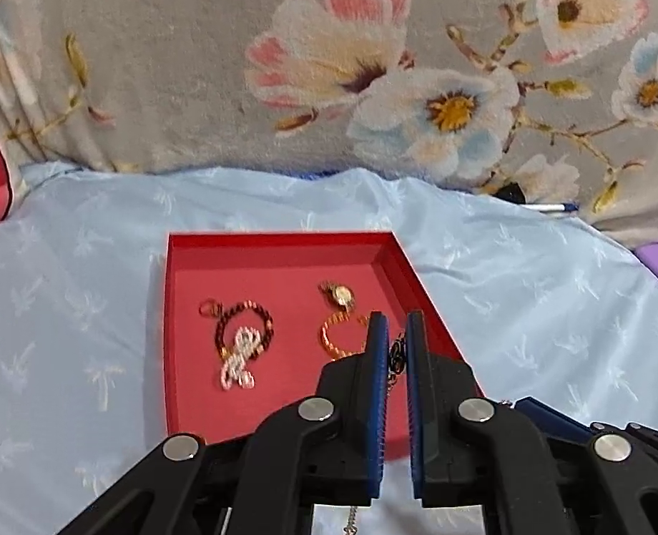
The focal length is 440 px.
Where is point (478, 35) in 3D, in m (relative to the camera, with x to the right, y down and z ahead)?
(0.164, -0.261, 0.427)

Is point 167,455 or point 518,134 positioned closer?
point 167,455

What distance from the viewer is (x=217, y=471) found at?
72 millimetres

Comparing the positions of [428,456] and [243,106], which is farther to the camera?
[243,106]

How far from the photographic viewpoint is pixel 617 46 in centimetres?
42.4

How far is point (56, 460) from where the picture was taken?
267 mm

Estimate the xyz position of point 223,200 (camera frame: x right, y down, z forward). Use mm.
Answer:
(-128, -77, 517)

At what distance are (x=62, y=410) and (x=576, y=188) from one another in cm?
73.6

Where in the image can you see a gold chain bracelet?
(345, 312)

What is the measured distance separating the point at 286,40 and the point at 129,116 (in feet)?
0.724

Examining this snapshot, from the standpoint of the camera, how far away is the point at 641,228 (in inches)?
24.56

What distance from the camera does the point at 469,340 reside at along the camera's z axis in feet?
1.433

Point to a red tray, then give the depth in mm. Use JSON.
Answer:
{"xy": [282, 249], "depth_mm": 463}

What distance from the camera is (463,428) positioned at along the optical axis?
7.3 centimetres

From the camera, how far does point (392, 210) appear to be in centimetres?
54.3

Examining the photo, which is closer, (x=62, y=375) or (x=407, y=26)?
(x=62, y=375)

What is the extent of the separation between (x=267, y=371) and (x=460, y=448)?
32.2cm

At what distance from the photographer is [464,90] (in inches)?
19.19

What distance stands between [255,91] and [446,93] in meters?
0.232
